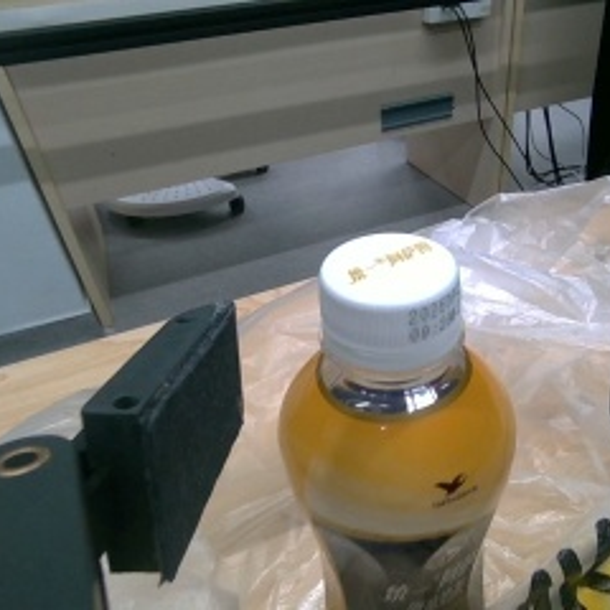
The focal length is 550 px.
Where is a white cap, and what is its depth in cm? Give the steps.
Position in the image: (390, 273)
Opposite edges: (321, 302), (458, 302)
Span in pixels = 458 − 321 = 137 px
True span ≈ 2.8 cm
Depth = focal length × true span ÷ span in pixels = 550 × 2.8 ÷ 137 = 11.2 cm
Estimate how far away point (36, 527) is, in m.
0.051
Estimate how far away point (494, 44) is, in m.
1.437
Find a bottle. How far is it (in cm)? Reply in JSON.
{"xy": [397, 420], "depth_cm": 11.7}
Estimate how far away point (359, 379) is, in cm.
11.7
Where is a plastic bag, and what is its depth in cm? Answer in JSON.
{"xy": [565, 250], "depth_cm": 24.0}
